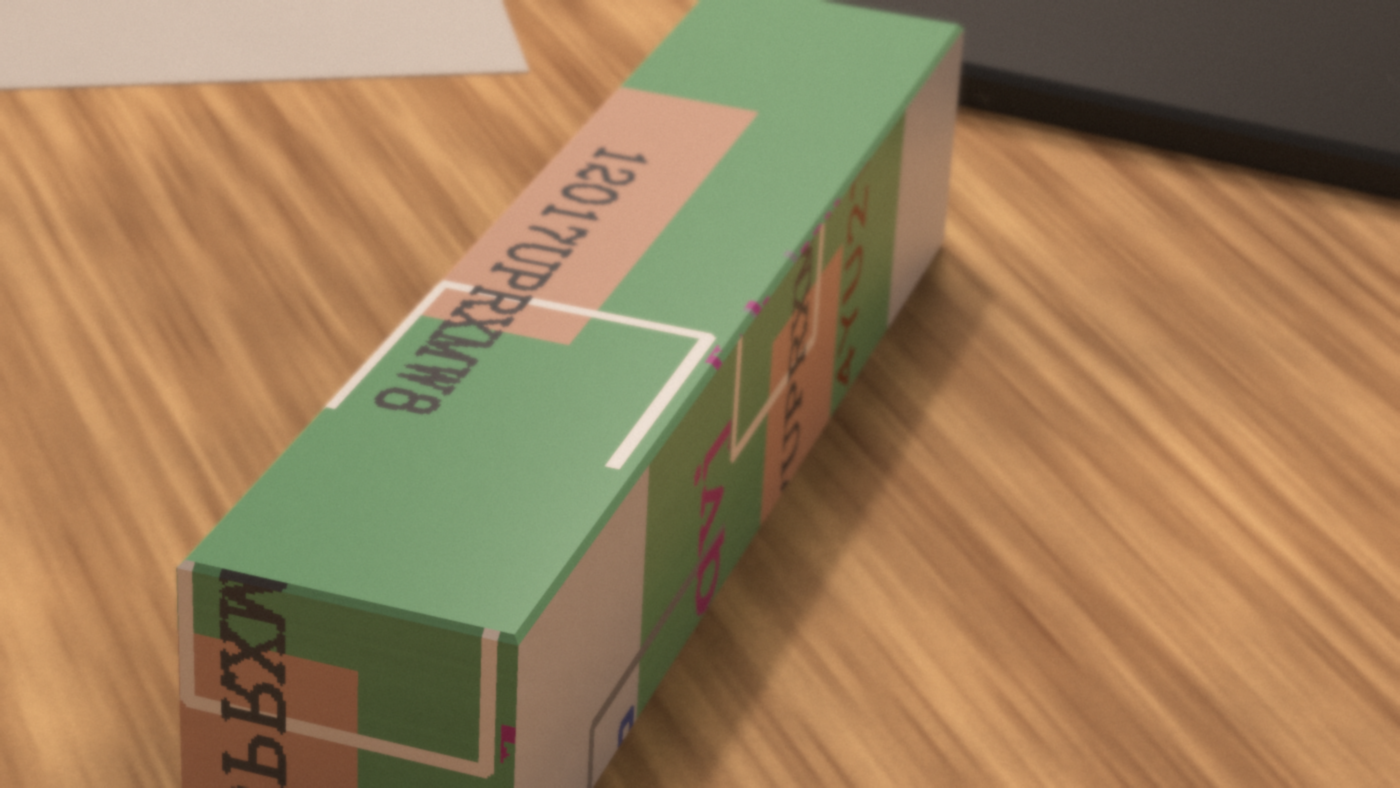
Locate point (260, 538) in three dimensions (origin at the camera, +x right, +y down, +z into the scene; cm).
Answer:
(-5.0, 1.6, 39.7)

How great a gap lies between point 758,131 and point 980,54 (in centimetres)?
11.6

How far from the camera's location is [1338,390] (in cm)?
52.4

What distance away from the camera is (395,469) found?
1.354 feet

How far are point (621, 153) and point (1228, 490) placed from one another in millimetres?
99

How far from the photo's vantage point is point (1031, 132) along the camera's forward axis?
0.60m

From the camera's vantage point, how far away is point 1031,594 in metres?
0.47

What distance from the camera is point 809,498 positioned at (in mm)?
488

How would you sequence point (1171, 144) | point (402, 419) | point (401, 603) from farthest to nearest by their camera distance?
1. point (1171, 144)
2. point (402, 419)
3. point (401, 603)

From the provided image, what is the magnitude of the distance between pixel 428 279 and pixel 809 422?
7.7 centimetres

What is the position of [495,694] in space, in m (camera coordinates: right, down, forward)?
(-0.023, 0.033, 0.386)

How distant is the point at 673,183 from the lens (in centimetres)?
48.6

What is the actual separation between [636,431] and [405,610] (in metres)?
0.05

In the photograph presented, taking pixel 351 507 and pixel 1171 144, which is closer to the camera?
pixel 351 507

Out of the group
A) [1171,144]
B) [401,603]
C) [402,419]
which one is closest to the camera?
[401,603]

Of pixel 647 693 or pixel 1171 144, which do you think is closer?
pixel 647 693

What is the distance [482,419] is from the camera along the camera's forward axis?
42.4cm

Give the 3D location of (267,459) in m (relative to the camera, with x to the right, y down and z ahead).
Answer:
(-0.061, 0.009, 0.490)

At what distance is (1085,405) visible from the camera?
516 millimetres

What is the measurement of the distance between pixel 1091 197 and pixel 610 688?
0.19 meters

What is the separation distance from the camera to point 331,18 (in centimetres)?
63.0

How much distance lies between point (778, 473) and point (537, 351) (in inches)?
2.17

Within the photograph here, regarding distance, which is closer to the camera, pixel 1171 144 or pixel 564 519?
pixel 564 519
